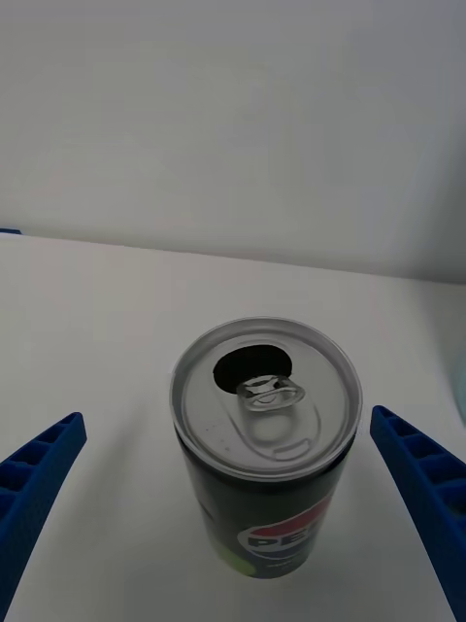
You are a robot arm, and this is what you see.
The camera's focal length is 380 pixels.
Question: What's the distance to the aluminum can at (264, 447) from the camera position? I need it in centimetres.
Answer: 9.3

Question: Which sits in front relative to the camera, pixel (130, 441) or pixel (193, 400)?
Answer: pixel (193, 400)

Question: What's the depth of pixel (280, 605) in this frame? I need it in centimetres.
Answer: 15.0

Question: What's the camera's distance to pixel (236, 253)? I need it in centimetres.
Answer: 32.7

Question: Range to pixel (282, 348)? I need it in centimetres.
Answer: 11.6

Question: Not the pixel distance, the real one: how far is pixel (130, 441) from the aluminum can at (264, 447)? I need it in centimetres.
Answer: 13.3

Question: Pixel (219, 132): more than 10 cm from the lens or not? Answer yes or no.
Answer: yes

